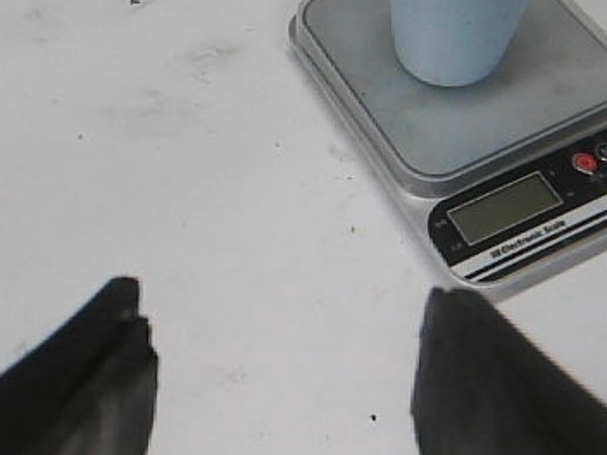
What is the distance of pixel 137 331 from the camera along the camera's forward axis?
113mm

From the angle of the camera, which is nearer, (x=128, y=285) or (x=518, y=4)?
(x=128, y=285)

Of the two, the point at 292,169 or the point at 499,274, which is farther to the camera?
the point at 292,169

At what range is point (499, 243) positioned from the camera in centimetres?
40.6

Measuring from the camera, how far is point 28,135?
475mm

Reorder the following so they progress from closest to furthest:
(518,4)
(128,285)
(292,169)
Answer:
(128,285) < (518,4) < (292,169)

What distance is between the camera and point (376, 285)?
42.1cm

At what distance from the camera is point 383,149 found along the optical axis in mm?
422

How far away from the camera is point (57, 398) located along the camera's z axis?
87 mm

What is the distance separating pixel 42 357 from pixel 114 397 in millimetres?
11

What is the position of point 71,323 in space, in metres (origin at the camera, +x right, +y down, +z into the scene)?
(-0.028, 0.012, 0.106)

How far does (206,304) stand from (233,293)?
0.014 m

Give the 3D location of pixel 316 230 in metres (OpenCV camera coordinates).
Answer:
(0.007, 0.001, 0.438)

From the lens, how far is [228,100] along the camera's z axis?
1.587 ft

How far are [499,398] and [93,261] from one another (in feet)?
1.181

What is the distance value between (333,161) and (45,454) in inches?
15.21

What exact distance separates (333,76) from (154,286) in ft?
0.471

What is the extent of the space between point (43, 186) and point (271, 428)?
181 mm

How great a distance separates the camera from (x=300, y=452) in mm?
382

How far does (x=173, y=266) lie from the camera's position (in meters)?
0.430

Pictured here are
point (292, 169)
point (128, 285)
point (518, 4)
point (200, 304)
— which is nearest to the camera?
point (128, 285)

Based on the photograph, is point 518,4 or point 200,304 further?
point 200,304

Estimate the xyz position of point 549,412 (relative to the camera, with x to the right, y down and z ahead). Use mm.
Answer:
(25, 18, 88)
